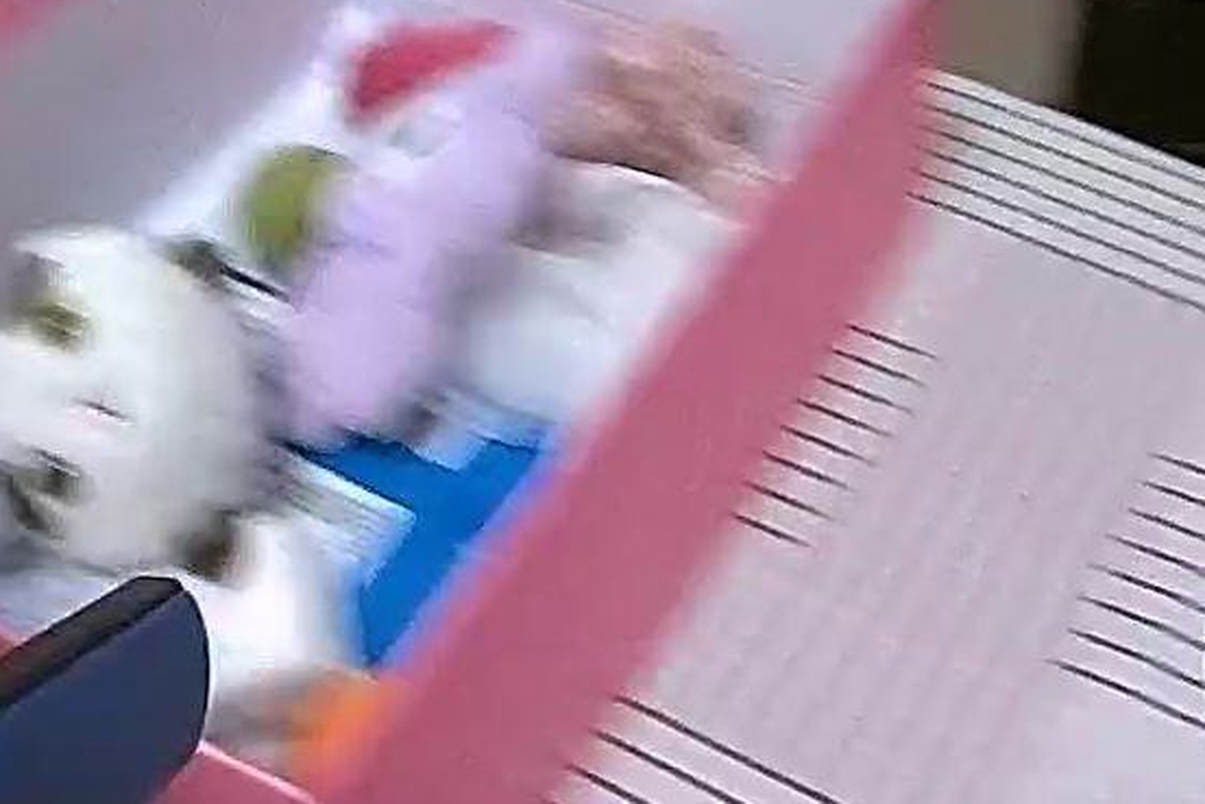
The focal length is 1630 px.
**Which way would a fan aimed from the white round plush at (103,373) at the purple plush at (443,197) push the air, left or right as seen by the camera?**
Right

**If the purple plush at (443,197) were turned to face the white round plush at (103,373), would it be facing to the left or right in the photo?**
Left

